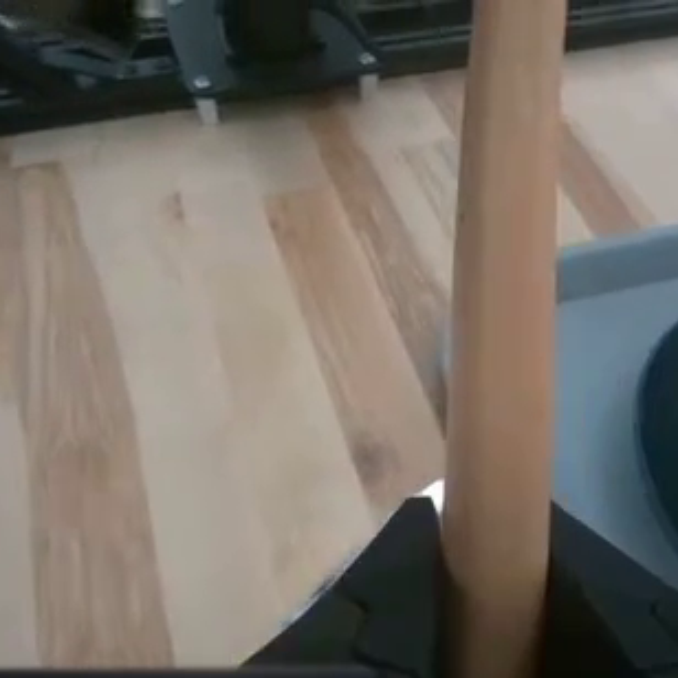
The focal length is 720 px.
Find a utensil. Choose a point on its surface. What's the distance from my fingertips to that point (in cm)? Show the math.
Where the fingertips would meet: at (478, 521), depth ≈ 10.9 cm
Utensil: at (505, 265), depth ≈ 8.1 cm
Ahead = object depth − fingertip depth = 8.1 − 10.9 = -2.8 cm
Right of the fingertips ≈ 0.0 cm
Down from the fingertips ≈ -3.4 cm
Total distance = √(ahead² + right² + down²) = √((-2.8)² + 0.0² + (-3.4)²) = 4.4 cm
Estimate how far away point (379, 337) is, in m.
0.359
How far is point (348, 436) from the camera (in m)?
0.324
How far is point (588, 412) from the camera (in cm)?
33.6
